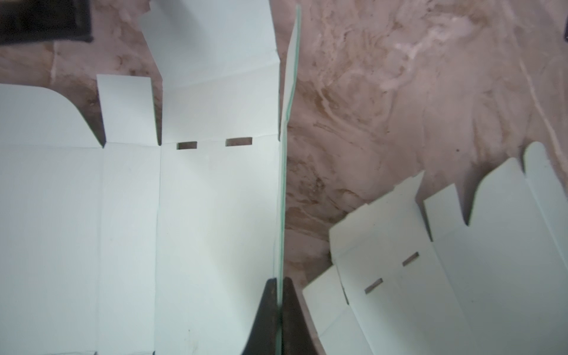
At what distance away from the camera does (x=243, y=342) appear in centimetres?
11.6

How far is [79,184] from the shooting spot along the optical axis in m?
0.14

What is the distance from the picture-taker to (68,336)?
0.423 feet

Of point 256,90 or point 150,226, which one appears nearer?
point 256,90

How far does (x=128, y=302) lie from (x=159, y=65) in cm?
15.4

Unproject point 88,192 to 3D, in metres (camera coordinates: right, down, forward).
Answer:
(-0.133, 0.011, 0.140)

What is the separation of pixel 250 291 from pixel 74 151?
15.4 cm

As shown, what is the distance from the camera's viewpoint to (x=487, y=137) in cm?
21.9

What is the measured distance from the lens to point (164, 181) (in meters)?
0.14

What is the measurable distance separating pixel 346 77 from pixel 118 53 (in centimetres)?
19.9

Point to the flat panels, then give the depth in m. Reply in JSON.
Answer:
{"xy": [200, 215], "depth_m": 0.130}

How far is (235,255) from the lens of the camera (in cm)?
12.1

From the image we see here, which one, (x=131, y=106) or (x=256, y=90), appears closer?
(x=256, y=90)

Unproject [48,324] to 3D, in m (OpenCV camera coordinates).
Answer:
(-0.150, 0.091, 0.130)

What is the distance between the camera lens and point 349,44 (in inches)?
7.80

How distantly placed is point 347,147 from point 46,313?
251 mm

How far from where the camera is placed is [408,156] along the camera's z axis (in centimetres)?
20.1
